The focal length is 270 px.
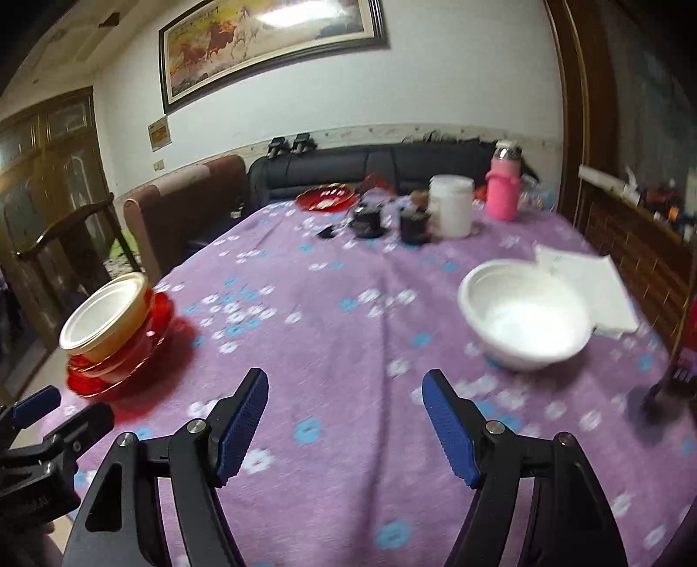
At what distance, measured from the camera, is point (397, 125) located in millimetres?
1412

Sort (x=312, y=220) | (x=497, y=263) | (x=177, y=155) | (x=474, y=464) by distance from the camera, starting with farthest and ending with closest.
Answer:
(x=177, y=155), (x=312, y=220), (x=497, y=263), (x=474, y=464)

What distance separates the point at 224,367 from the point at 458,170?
59.60 inches

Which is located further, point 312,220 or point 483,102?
point 483,102

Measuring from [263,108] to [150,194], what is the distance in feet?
3.362

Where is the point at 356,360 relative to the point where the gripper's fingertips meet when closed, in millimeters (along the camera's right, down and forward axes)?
(11, 23, 135)

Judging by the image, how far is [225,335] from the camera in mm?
313

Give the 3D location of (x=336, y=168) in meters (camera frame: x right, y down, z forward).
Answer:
(-0.044, -0.777, 1.431)

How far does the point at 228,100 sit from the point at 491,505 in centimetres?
230.4

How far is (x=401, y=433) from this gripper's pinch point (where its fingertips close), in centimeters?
10.5

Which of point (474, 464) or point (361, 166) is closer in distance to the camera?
point (474, 464)

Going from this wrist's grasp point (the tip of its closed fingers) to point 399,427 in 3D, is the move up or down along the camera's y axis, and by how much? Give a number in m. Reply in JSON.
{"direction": "down", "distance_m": 0.066}

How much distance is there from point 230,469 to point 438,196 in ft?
1.604

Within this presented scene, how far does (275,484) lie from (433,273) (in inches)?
13.00

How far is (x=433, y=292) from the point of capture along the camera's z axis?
0.338 m

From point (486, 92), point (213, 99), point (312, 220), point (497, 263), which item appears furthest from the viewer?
point (213, 99)

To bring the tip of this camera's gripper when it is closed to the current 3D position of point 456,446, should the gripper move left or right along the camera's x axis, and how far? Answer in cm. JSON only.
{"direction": "right", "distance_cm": 3.6}

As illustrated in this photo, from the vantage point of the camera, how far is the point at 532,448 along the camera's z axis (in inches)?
2.39

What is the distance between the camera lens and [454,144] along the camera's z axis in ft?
4.249

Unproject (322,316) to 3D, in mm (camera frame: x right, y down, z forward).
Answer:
(-27, 19, 325)

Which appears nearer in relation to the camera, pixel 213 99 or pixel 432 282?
pixel 432 282

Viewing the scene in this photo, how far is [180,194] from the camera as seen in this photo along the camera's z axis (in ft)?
4.007

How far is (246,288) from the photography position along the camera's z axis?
39.8cm

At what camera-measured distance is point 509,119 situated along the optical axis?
116.7 cm

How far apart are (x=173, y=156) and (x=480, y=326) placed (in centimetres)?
267.4

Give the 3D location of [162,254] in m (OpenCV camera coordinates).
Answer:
(-0.998, -0.256, 1.209)

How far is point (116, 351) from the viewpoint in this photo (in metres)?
0.202
